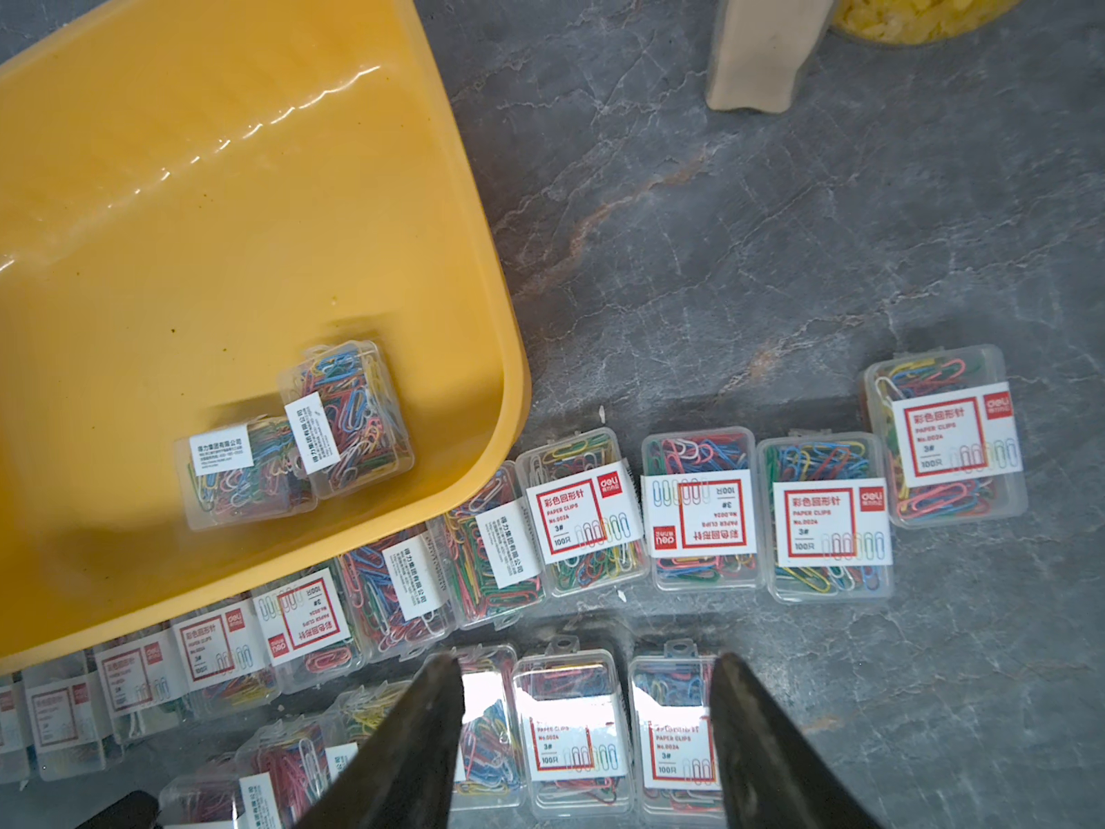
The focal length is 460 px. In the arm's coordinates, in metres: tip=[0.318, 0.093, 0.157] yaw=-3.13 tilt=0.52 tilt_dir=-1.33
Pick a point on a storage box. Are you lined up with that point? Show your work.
Storage box: at (152, 215)
Where the gripper would land: (623, 542)
Offset right in the image ≈ -0.284 m
Offset up in the image ≈ 0.168 m
Image right, in the arm's axes = (cos(yaw), sin(yaw)) = (cos(-3.13), sin(-3.13)) = (-1.000, -0.012)
Image up, in the arm's axes = (-sin(yaw), cos(yaw)) = (0.012, -1.000)
Move = offset right · image right + offset up · image up = -0.284 · (-1.000, -0.012) + 0.168 · (0.012, -1.000) = (0.286, -0.165) m
New position = tip + move = (0.318, 0.093) + (0.286, -0.165) = (0.604, -0.072) m
Distance to move = √(0.286² + (-0.165)²) = 0.330 m
Lined up (within 0.02 m)? 0.330 ≥ 0.02, so no
